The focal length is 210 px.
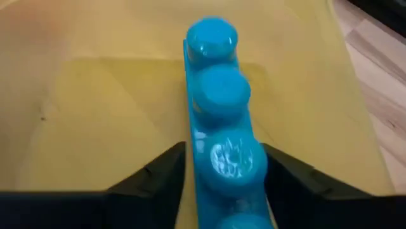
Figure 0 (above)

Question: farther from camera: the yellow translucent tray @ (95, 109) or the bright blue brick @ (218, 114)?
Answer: The yellow translucent tray.

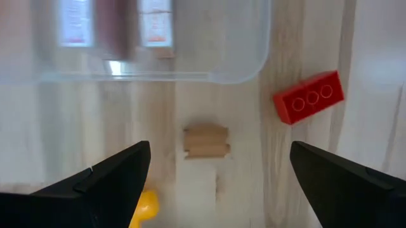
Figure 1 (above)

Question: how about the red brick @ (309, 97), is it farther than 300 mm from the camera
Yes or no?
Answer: No.

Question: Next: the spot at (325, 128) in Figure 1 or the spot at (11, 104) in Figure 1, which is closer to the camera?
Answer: Should be the spot at (11, 104) in Figure 1.

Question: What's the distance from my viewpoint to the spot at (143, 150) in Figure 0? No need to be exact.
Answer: 140 mm, roughly.

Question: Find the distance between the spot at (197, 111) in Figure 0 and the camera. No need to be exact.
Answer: Approximately 92 mm.

